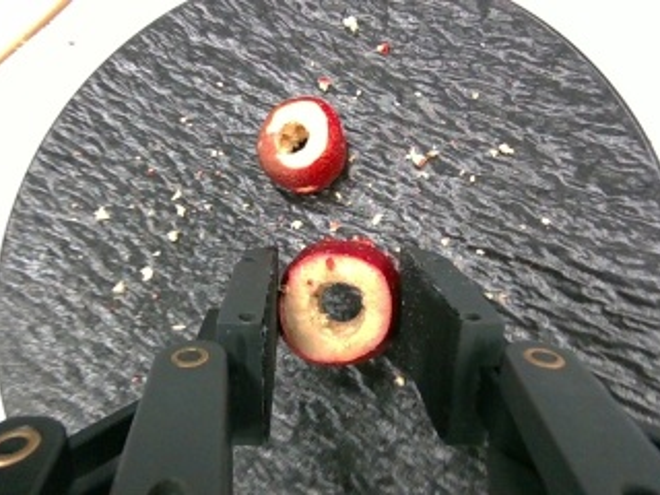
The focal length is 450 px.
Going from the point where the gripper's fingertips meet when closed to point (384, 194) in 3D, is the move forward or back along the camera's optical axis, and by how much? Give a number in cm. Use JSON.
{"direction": "forward", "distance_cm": 3.3}

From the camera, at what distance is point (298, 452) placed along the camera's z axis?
0.134 meters

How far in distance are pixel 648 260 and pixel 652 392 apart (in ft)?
0.106

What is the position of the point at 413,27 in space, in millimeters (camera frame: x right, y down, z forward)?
(27, -71, 147)

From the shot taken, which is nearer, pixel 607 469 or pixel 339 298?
pixel 607 469

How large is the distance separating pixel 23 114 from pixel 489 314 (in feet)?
0.711

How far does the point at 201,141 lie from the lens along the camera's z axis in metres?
0.161

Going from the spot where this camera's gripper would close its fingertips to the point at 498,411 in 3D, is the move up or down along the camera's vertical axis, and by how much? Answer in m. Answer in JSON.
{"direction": "down", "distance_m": 0.019}

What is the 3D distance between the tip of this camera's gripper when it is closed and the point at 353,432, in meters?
0.052

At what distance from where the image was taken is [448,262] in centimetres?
9.3

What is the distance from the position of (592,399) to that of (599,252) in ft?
0.251

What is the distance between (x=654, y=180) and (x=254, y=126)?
0.120 m

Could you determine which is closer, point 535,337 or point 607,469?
point 607,469

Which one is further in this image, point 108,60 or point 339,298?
point 108,60

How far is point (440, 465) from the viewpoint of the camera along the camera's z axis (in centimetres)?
12.4

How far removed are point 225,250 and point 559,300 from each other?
0.103 metres

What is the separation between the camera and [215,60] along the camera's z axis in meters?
0.160

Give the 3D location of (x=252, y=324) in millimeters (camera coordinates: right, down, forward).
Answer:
(-13, 12, 72)

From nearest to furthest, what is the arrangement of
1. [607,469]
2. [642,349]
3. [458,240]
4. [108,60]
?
[607,469], [642,349], [458,240], [108,60]

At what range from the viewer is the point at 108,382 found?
0.147 meters

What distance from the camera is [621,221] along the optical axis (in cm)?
12.3

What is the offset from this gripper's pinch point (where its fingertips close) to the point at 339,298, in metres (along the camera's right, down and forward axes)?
(0.001, 0.007, 0.010)

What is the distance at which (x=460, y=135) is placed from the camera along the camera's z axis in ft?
0.463

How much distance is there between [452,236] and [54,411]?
14.1 cm

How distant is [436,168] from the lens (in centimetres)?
14.2

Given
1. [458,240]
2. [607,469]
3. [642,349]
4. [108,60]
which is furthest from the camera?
[108,60]

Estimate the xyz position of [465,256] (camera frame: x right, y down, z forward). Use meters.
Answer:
(0.040, 0.003, 0.136)
